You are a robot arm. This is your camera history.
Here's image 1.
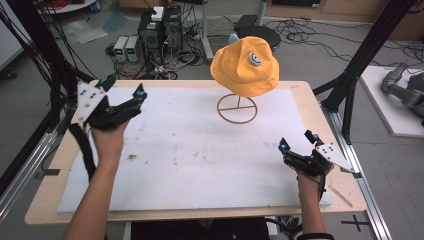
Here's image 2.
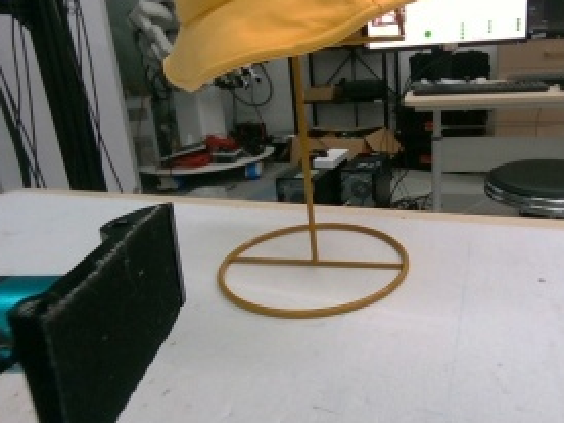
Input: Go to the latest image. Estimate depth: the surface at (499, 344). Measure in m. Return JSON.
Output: {"value_m": 0.253}
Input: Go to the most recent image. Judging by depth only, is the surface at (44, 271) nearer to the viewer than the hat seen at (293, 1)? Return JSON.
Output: {"value": false}
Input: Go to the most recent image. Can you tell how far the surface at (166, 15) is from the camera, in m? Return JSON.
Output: {"value_m": 2.740}
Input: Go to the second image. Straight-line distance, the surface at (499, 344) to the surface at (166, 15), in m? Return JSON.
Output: {"value_m": 2.909}
